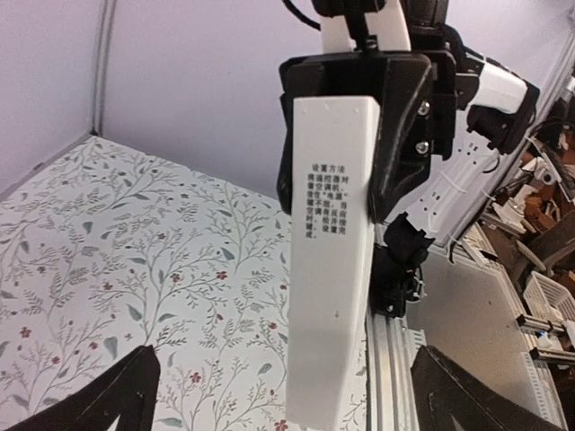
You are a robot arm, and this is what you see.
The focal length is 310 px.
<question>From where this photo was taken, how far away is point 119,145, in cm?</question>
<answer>66.7 centimeters</answer>
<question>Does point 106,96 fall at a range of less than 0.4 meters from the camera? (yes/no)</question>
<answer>no</answer>
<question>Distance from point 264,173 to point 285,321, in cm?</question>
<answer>38.2 centimeters</answer>
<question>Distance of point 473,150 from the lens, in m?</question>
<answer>0.420 meters</answer>
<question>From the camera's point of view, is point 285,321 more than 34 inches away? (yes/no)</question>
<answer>no</answer>
